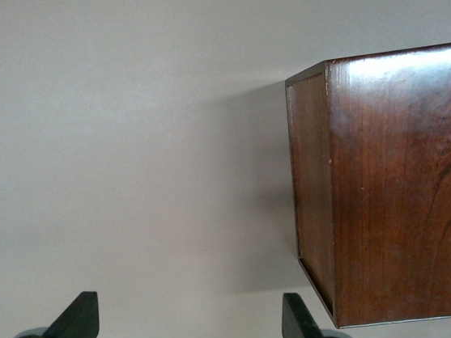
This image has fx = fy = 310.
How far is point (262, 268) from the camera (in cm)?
63.4
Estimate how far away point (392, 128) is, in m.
0.359
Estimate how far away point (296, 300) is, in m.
0.138
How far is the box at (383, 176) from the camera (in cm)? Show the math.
Real span ≈ 33.7 cm
Edge pixels: (375, 54), (394, 320)
Apparent span = √((394 − 375)² + (320 − 54)²) = 267 px
Depth = focal length × real span ÷ apparent span = 310 × 33.7 ÷ 267 = 39.1 cm
